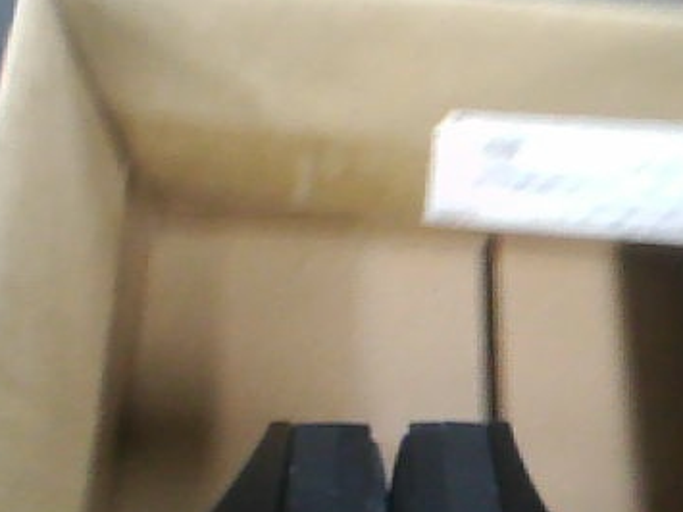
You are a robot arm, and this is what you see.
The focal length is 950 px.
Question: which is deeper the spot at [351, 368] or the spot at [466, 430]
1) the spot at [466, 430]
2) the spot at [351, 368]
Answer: 2

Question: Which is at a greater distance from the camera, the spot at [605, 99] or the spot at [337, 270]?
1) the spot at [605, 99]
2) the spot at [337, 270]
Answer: 2

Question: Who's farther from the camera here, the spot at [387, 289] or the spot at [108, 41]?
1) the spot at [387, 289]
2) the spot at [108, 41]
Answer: 1

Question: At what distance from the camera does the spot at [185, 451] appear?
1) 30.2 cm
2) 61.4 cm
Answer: 1

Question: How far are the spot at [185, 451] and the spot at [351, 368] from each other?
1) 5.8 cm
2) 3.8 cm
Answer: 1

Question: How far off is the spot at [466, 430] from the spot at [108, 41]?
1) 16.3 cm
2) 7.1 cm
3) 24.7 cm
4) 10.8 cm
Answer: 1

